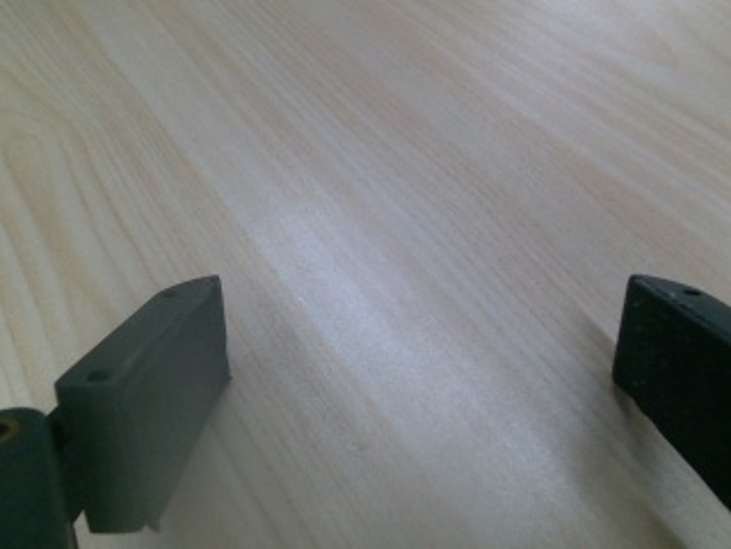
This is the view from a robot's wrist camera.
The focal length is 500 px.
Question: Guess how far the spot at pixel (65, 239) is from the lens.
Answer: 0.122 m.

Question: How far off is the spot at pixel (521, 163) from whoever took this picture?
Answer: 0.129 m.

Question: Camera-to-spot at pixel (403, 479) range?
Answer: 0.093 m.

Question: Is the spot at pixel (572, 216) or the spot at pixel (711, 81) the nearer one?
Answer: The spot at pixel (572, 216).

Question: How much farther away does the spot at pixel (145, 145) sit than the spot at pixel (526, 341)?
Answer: 0.031 m.

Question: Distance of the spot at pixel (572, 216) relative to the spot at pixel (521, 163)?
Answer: 0.019 m.

